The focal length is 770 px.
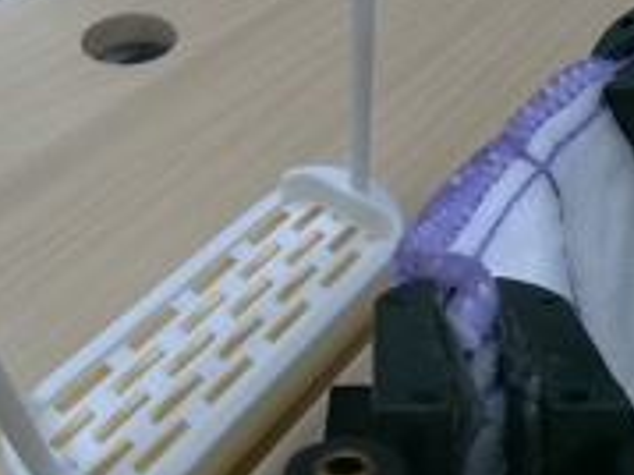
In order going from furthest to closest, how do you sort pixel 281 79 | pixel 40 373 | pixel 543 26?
pixel 543 26
pixel 281 79
pixel 40 373

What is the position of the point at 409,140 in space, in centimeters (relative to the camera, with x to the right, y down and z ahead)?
(4.5, -4.6, 36.7)

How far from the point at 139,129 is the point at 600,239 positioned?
10.73 inches

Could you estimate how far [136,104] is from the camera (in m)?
0.386

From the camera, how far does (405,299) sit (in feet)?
0.332

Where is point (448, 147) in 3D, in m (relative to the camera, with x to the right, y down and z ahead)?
(0.063, -0.043, 0.365)

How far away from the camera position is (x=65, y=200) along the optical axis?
341 millimetres

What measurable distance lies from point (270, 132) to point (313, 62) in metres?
0.061

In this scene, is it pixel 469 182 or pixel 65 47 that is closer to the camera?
pixel 469 182

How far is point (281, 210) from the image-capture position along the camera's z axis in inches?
12.55

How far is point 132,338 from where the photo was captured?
27.6 centimetres

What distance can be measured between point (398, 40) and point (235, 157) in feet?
0.413

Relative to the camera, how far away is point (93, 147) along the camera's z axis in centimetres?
36.5

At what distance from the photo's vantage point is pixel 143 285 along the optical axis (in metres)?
0.307

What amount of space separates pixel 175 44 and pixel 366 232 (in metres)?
0.189

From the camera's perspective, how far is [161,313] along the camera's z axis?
0.283 meters

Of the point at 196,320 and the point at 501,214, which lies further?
the point at 196,320

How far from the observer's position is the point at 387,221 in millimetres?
297

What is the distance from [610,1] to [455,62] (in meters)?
0.122

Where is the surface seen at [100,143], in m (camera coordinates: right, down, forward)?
(-0.097, -0.042, 0.366)

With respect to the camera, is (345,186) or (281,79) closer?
(345,186)

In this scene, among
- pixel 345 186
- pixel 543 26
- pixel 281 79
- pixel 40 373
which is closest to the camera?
pixel 40 373

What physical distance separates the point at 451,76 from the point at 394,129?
0.180 feet
